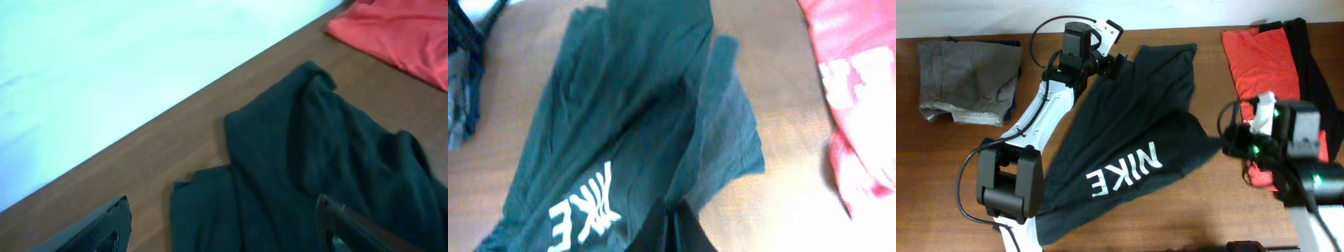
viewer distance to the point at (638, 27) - 0.428 meters.
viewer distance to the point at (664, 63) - 0.391 meters.
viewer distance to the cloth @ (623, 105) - 0.407 meters.
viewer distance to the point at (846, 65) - 0.289 meters.
